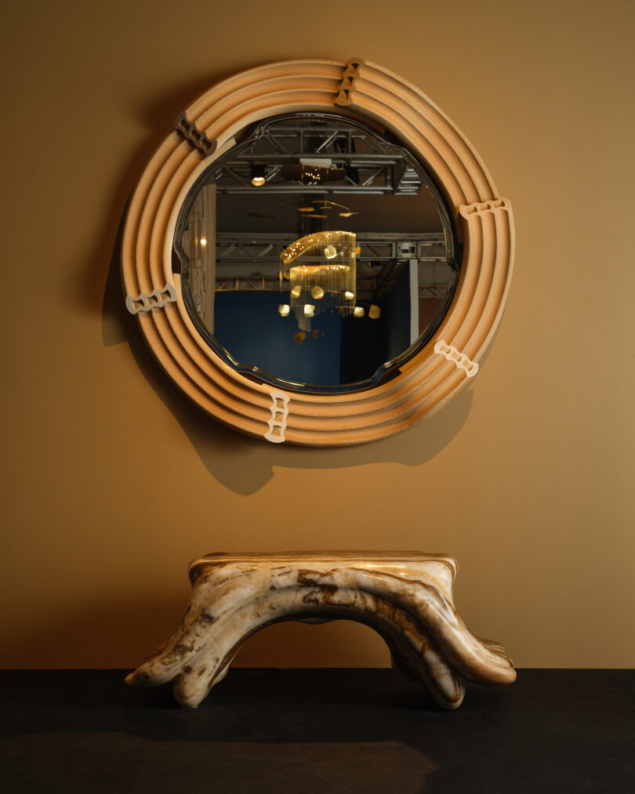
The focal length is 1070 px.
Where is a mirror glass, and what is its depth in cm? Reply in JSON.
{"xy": [317, 253], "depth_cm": 305.1}
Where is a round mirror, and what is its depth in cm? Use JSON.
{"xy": [318, 255], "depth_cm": 305.0}
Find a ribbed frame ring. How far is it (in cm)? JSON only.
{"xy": [461, 201], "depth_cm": 305.6}
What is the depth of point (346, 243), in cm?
304.8
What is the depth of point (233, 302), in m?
3.027
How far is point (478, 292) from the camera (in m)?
3.026
